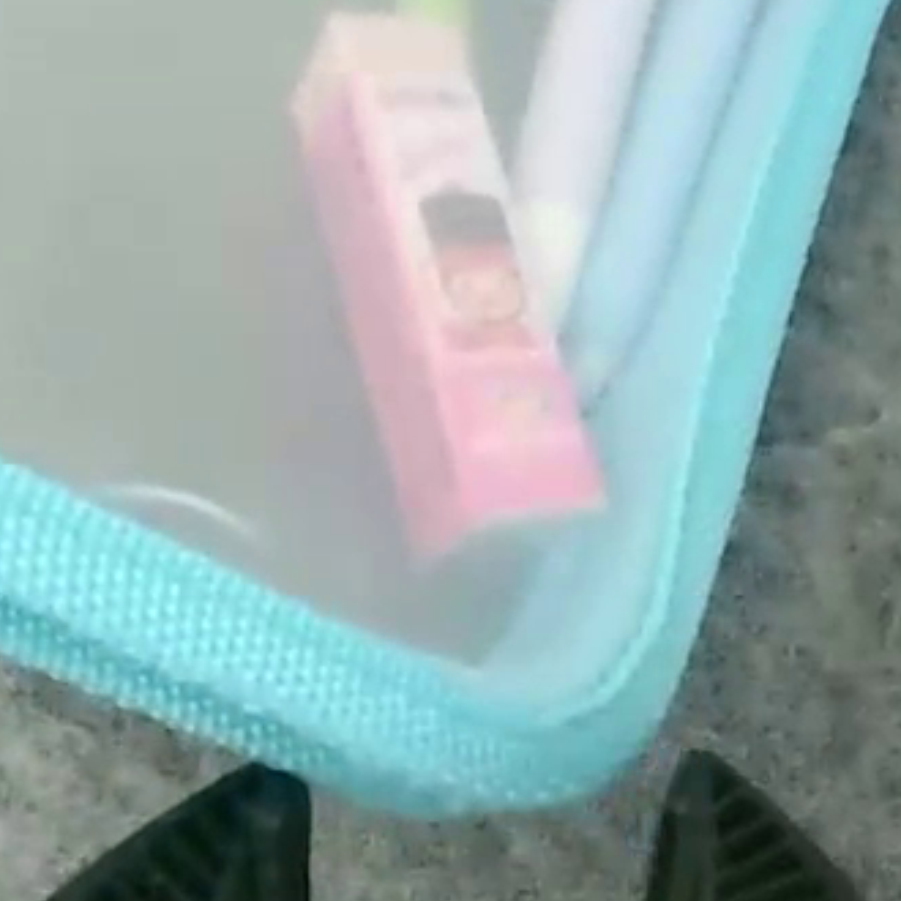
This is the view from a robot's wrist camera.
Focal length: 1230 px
- the pink rectangular eraser width (real): 2.3 cm
- lens-to-pink rectangular eraser distance: 15.6 cm
